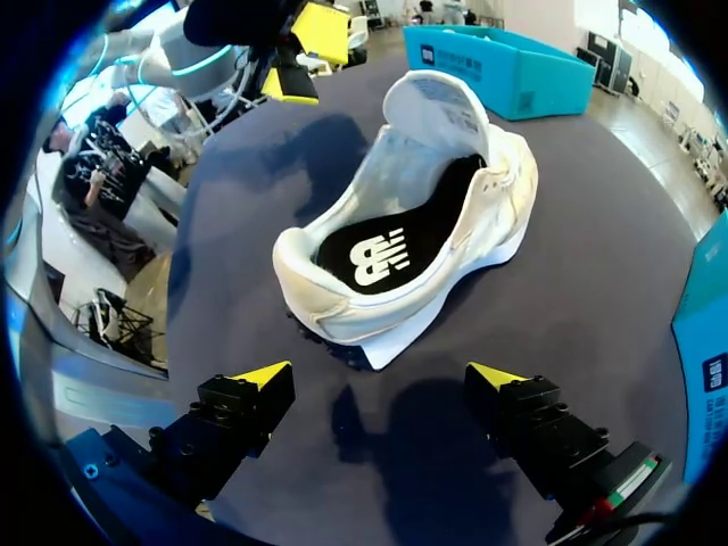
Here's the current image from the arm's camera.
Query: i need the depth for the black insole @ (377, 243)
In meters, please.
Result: I'd say 0.163 meters.
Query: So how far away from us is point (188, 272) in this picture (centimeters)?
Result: That's 28.6 centimeters.
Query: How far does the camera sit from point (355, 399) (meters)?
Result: The depth is 0.181 meters.
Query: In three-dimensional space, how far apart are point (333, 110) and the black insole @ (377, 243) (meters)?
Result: roughly 0.411 meters
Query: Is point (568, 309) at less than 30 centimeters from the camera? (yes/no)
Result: Yes.
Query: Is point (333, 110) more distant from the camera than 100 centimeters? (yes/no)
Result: No.
